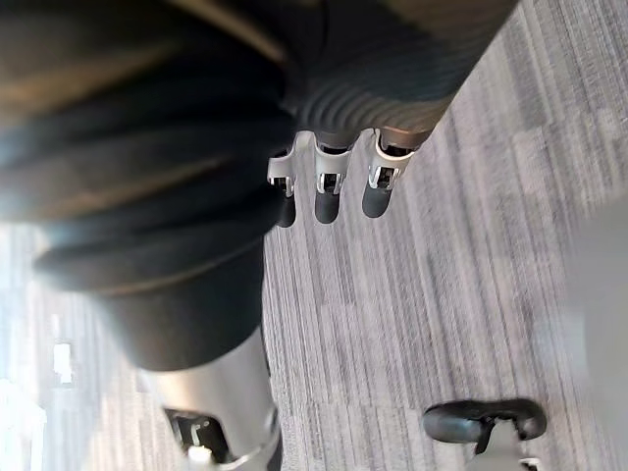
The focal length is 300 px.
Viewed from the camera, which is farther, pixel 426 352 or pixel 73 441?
pixel 73 441

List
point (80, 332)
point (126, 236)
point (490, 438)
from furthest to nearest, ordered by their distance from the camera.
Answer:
point (80, 332), point (490, 438), point (126, 236)

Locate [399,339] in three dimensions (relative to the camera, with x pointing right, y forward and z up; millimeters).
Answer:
(188, 608, -186)

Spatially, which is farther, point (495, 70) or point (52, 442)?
point (52, 442)

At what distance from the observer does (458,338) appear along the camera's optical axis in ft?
1.835

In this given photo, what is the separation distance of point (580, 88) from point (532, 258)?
294mm

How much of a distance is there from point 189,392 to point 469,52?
99 millimetres

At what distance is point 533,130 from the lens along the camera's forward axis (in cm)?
52.0

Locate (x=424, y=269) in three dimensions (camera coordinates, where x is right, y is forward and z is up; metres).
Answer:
(0.232, 0.592, -0.043)

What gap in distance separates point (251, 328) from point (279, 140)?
0.043 metres

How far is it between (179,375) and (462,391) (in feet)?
2.067

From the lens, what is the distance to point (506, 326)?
526 mm

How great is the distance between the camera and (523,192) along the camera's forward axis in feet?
1.715

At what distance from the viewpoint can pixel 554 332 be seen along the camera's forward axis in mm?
495

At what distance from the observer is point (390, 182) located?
6.14 inches

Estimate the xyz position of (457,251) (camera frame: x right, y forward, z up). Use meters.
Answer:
(0.285, 0.567, -0.007)

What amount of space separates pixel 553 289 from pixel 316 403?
52.3 cm

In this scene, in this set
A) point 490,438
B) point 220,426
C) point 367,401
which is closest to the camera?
point 220,426

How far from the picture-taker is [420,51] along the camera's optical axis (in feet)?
0.209

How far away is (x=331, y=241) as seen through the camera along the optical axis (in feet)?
2.256

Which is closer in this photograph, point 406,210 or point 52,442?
point 406,210

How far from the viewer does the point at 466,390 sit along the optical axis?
1.805 ft

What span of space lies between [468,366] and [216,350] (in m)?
0.613
